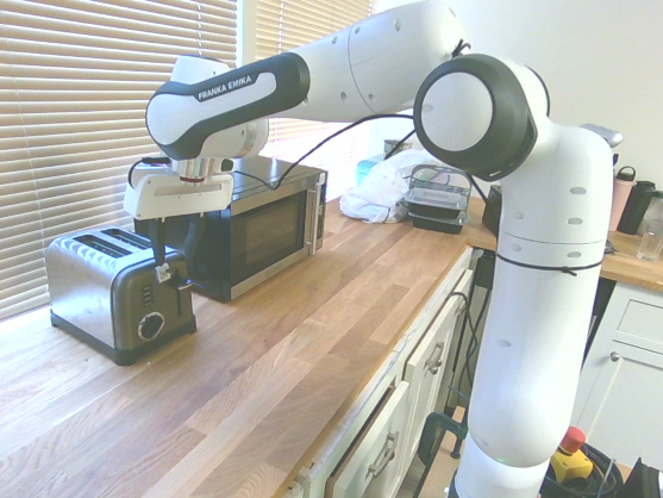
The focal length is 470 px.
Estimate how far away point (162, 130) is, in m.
0.616
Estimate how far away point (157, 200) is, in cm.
76.1
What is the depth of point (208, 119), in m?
0.589
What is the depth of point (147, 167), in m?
0.733
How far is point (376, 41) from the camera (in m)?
0.504
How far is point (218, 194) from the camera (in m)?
0.864
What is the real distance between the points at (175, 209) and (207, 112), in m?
0.255
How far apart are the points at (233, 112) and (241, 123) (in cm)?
1.9
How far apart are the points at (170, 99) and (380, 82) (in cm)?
27.6
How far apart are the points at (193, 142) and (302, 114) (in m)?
0.155
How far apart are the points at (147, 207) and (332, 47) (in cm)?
39.9
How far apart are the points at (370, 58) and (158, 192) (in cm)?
42.2
